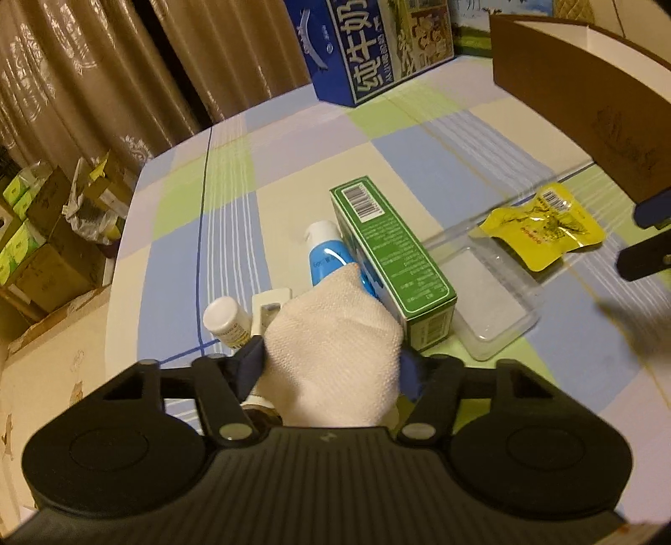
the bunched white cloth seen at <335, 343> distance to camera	5 inches
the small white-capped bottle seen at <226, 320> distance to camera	8 inches
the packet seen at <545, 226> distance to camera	8 inches
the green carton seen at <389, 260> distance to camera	7 inches
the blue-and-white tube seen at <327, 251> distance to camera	9 inches
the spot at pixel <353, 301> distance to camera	6 inches
